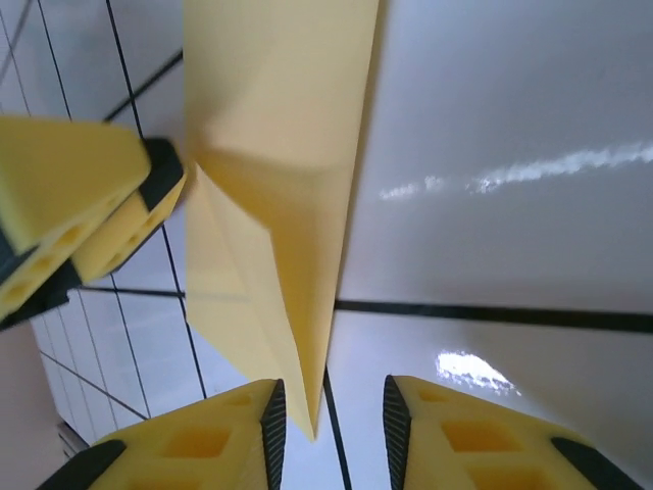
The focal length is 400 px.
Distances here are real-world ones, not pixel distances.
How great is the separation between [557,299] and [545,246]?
1.2cm

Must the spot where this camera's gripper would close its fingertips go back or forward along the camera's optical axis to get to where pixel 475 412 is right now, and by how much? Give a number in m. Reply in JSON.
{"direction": "back", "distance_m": 0.022}

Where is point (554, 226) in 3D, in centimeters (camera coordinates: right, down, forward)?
(4.6, -0.5, 8.1)

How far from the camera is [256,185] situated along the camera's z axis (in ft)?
0.470

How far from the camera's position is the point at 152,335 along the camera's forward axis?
0.250 m

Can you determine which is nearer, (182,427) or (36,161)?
(182,427)

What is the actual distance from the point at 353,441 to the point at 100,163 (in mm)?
118

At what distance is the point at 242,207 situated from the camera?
15.3 centimetres

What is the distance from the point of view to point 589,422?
85mm

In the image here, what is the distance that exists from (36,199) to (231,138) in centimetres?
6.8

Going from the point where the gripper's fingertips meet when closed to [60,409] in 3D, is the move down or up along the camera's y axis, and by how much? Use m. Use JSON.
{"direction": "down", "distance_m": 0.196}

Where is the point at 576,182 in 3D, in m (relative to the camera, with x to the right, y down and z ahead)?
(0.048, -0.013, 0.076)

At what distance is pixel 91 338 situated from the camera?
0.359 meters

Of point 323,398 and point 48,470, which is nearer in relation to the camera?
point 323,398

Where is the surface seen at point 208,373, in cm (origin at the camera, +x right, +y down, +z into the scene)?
(-6.0, 6.4, 20.7)

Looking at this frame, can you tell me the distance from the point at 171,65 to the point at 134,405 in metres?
0.262

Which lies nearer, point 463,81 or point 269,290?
point 463,81

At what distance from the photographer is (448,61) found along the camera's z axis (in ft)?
0.288

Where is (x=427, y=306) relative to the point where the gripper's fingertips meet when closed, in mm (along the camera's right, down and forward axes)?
(25, -19, 13)

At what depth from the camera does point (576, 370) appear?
84mm

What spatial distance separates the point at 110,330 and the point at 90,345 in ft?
0.252

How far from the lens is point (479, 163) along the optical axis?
88 mm

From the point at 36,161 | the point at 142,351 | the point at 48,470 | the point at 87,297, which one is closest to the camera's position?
the point at 36,161

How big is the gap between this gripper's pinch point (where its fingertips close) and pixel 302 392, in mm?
61

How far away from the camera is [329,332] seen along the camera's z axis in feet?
0.439

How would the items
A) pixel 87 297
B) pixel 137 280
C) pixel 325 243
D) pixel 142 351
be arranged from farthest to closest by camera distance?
1. pixel 87 297
2. pixel 142 351
3. pixel 137 280
4. pixel 325 243
